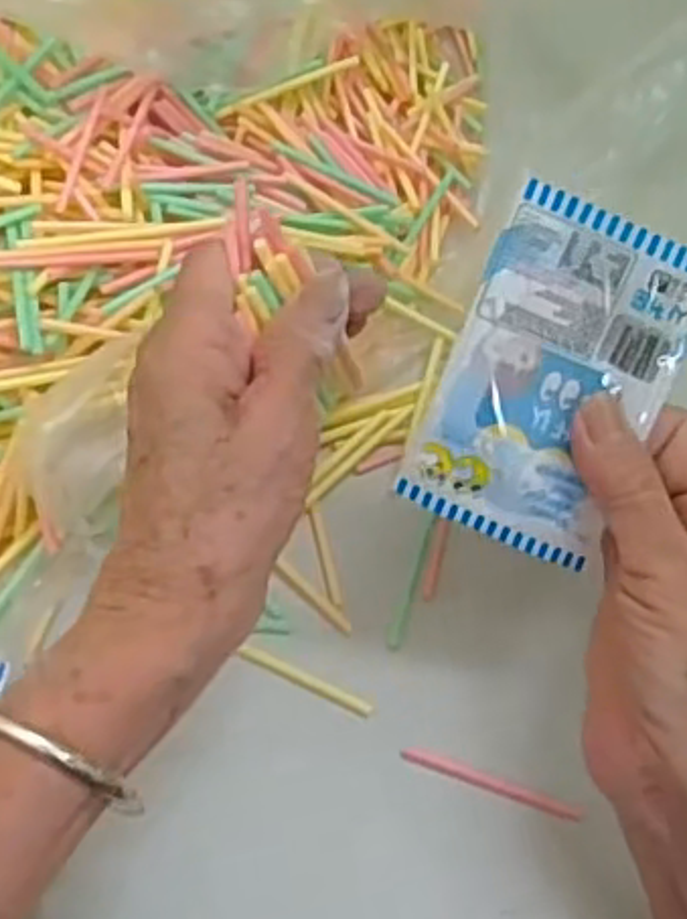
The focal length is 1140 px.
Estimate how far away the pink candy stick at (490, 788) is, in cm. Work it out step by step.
Edge pixels: (401, 751), (580, 818)
True size ≈ 6.2 cm
Size in pixels = sqrt((580 - 401)^2 + (818 - 751)^2) = 191 px
Distance from the camera = focal length * true size / size in pixels = 1140 * 6.2 / 191 = 37.0 cm
